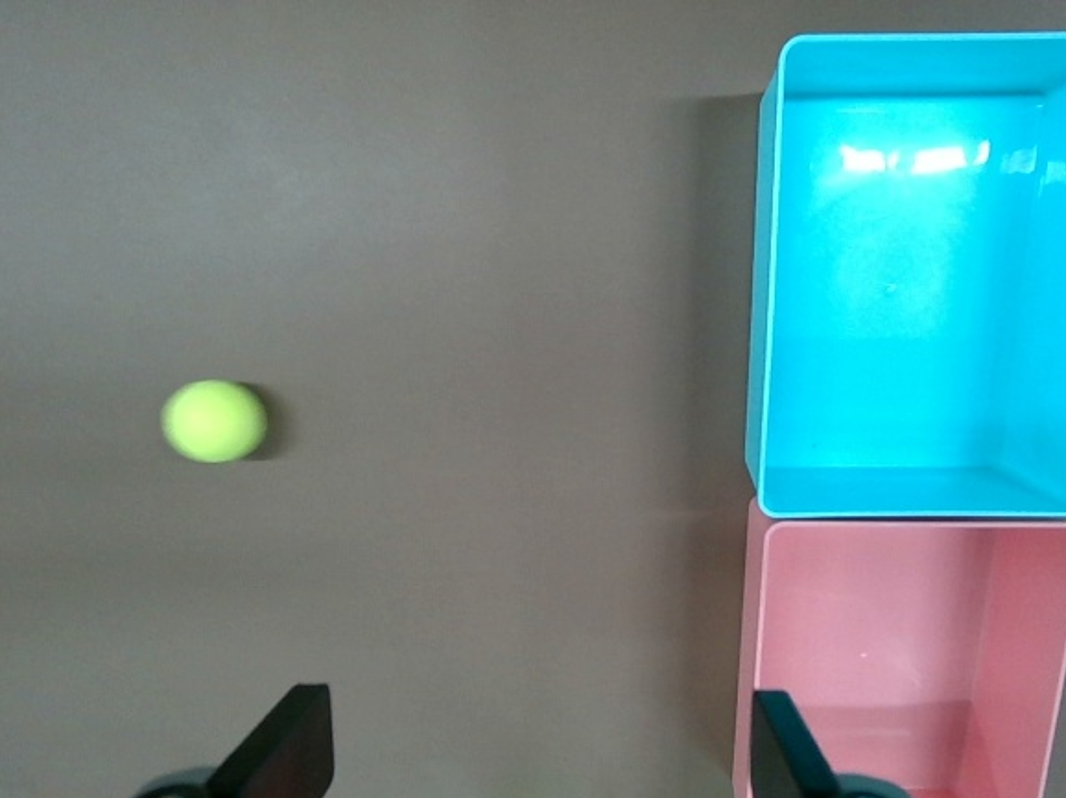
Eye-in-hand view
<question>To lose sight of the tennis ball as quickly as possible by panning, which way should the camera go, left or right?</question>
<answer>Right</answer>
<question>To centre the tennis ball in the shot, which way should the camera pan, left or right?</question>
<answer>Left</answer>
